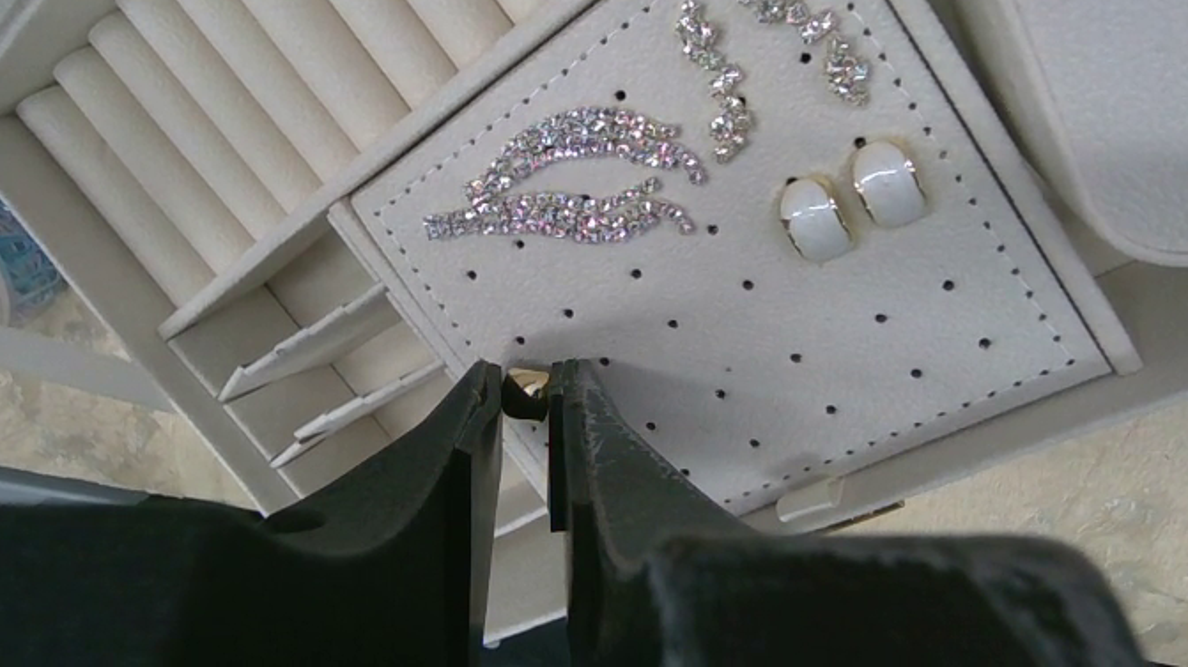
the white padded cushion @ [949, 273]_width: 8 cm
